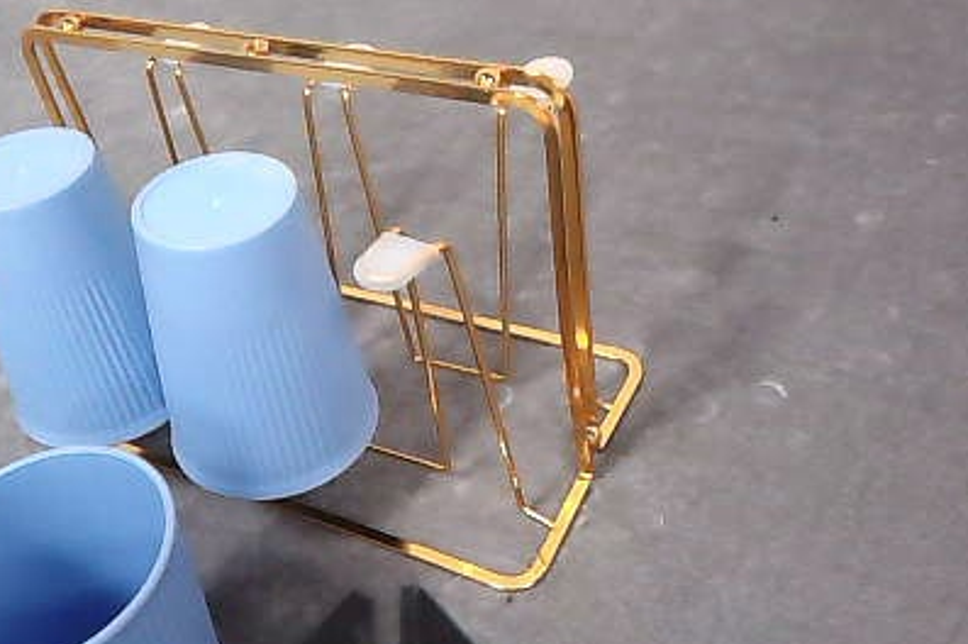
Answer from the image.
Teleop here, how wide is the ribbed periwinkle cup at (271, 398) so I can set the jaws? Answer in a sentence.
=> I'd put it at 6.6cm.
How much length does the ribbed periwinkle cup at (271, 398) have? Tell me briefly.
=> Around 12.6cm long.
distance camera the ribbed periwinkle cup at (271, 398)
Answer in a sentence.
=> The camera is 38.1cm from the ribbed periwinkle cup at (271, 398).
